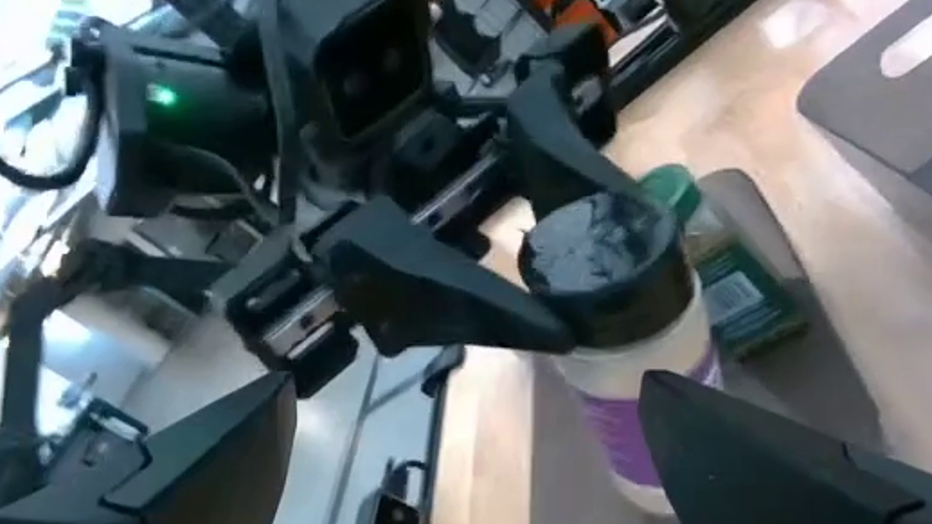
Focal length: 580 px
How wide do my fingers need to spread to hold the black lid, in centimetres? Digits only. 3.8
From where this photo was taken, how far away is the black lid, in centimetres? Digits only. 14.9
